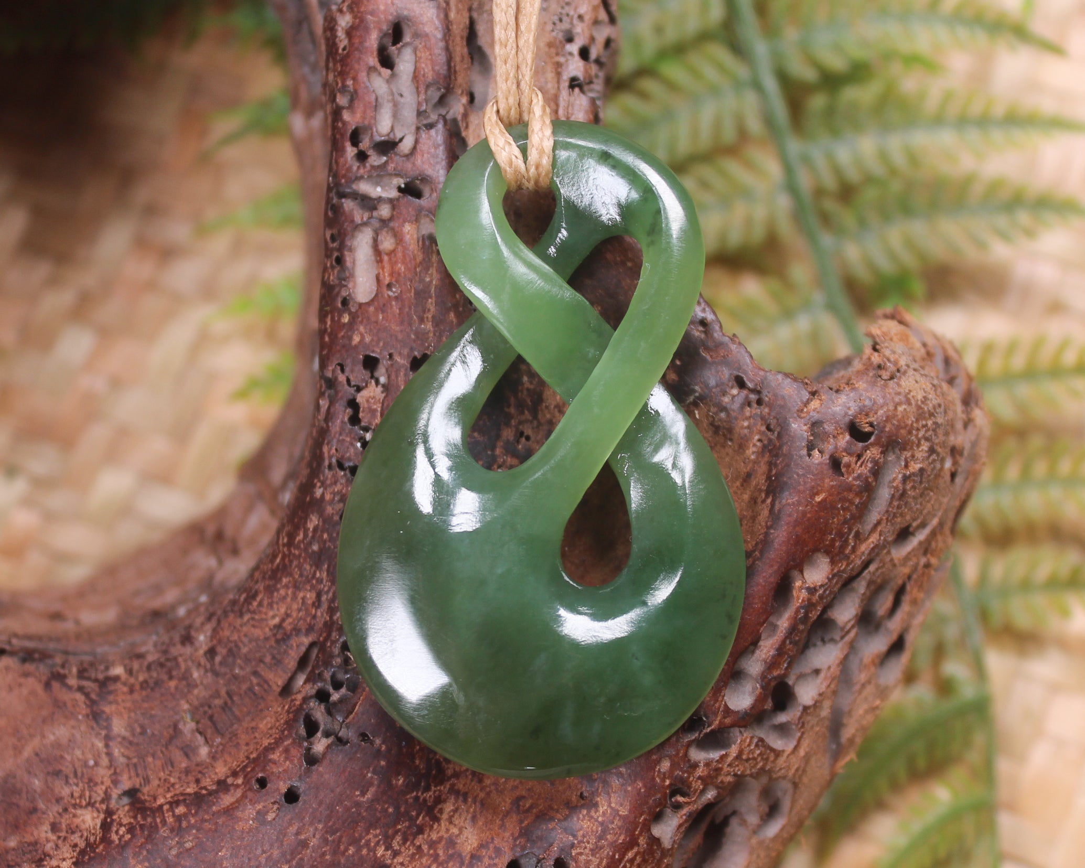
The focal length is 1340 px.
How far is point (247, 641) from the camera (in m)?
0.125
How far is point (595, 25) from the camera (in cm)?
13.3
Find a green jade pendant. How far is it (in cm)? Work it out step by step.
Position in the image: (501, 534)
Edges: (517, 772), (583, 127)
Size in the image = sqrt((583 - 517)^2 + (772 - 127)^2) = 648 px
Actual size ≈ 5.4 cm
Distance = focal length * actual size / size in the image = 1340 * 5.4 / 648 = 11.2 cm
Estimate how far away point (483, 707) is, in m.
0.110
